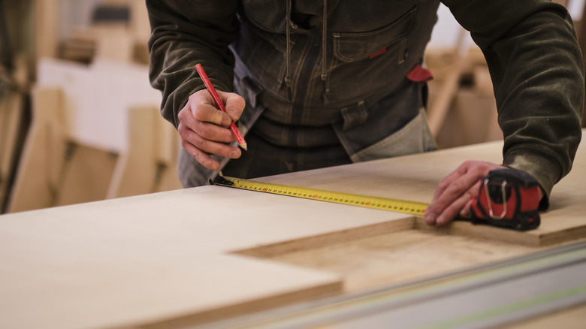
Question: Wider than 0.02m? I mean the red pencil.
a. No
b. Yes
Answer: a.

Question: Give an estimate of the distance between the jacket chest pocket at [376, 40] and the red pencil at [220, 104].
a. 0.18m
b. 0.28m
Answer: b.

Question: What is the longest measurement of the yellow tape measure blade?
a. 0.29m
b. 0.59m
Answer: a.

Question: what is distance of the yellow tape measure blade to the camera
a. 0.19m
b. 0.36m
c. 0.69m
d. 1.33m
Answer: d.

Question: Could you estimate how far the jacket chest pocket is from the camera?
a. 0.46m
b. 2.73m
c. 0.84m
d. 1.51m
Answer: d.

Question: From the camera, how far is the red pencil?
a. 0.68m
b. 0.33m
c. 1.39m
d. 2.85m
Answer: c.

